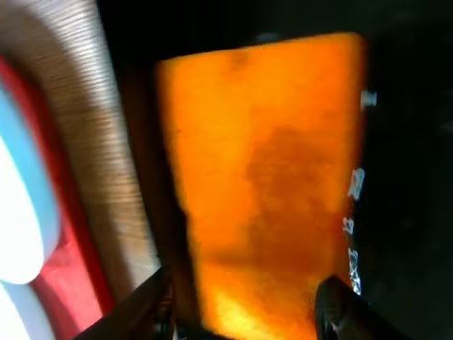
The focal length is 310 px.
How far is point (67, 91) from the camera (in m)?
0.15
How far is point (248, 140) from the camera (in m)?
0.08
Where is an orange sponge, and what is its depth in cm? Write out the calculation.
Pixel: (266, 161)
Edge pixels: (181, 206), (349, 183)
Size in pixels = √((349 − 181)² + (206 − 183)²) = 170 px
Physical size ≈ 4.9 cm
Depth = focal length × physical size / size in pixels = 310 × 4.9 / 170 = 8.9 cm
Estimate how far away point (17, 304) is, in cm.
22.9
